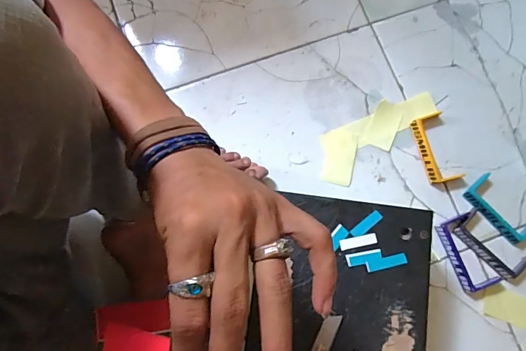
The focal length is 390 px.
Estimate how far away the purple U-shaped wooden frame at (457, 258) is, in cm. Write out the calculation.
Opposite edges: (450, 219), (485, 289)
Physical size ~ 11.6 cm
Size in pixels = sqrt((485 - 450)**2 + (289 - 219)**2) = 78 px
Distance = focal length * physical size / size in pixels = 390 * 11.6 / 78 = 58.0 cm
